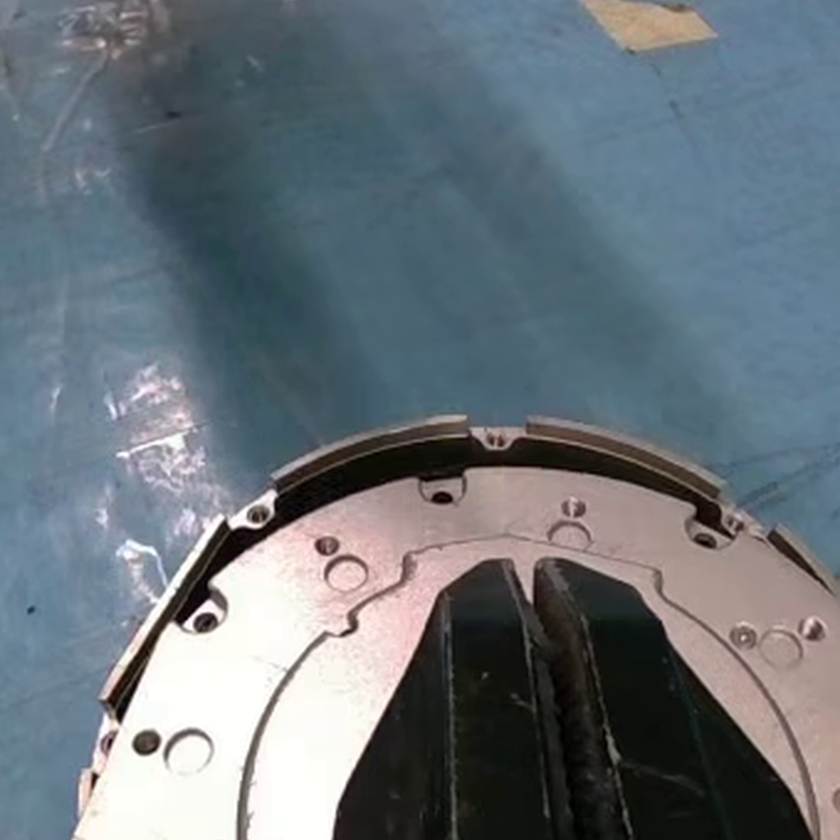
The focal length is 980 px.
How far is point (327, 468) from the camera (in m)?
0.13
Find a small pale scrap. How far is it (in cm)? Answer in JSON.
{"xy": [648, 18], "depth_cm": 23.9}
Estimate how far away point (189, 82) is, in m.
0.23
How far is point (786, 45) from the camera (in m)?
0.23
